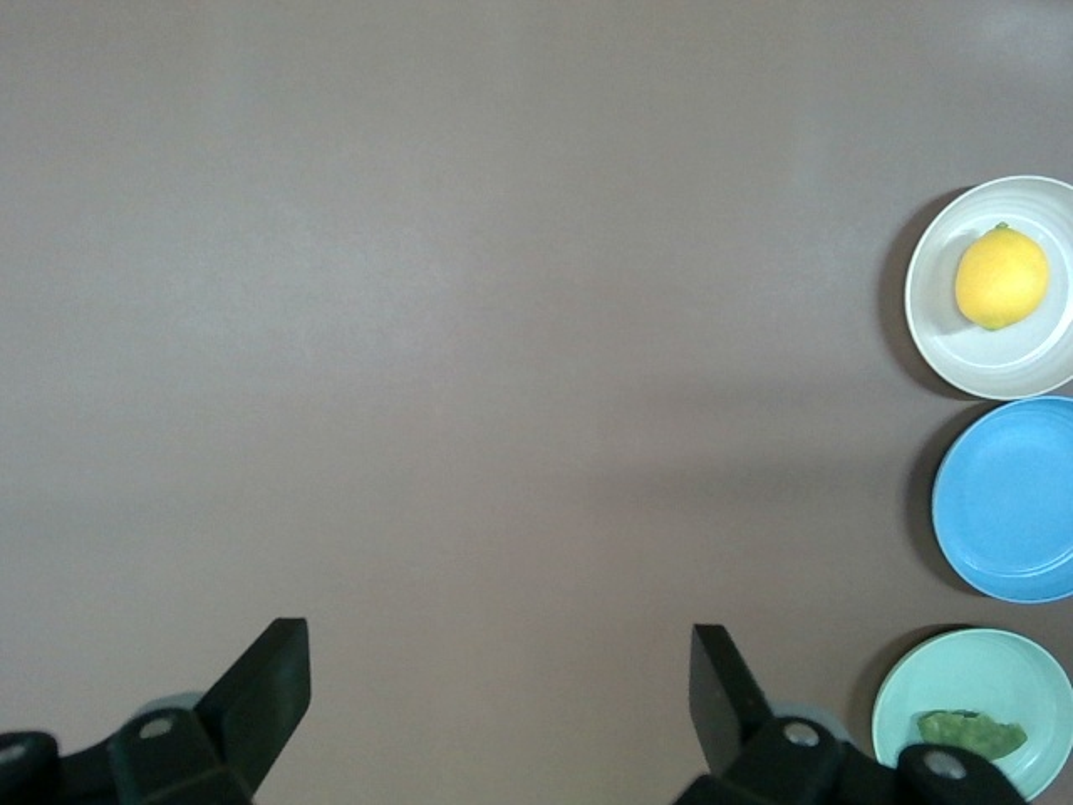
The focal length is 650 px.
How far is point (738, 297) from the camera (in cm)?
59.7
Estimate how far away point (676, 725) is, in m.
0.644
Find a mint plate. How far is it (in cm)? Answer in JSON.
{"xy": [914, 696], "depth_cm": 63.4}
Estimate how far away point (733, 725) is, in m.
0.114
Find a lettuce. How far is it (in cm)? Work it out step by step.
Position in the image: (971, 732)
Edge pixels: (918, 717), (1020, 746)
Span in the image = sqrt((1020 - 918)^2 + (746 - 717)^2) = 106 px
Real span: about 10.2 cm
Depth = focal length * real span / span in the image = 650 * 10.2 / 106 = 62.5 cm
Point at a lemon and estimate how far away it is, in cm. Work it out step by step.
Position in the image: (1003, 277)
Edge pixels: (968, 246), (1032, 310)
Span in the image = sqrt((1032 - 968)^2 + (310 - 246)^2) = 91 px
Real span: about 7.4 cm
Depth = focal length * real span / span in the image = 650 * 7.4 / 91 = 52.9 cm
